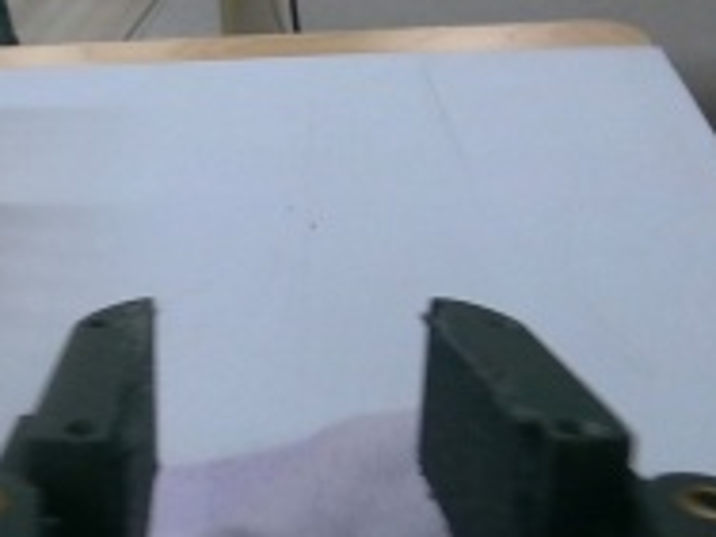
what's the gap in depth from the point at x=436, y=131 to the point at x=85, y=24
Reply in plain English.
My estimate is 2035 mm.
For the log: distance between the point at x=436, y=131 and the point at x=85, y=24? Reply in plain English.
The distance is about 2285 mm.
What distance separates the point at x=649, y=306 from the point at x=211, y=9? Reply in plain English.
They're about 2320 mm apart.
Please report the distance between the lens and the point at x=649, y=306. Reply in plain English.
Estimated at 220 mm.
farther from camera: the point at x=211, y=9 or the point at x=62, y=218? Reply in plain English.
The point at x=211, y=9, I'd say.
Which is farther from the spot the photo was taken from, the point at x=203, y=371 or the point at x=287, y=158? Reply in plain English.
The point at x=287, y=158 is further away.
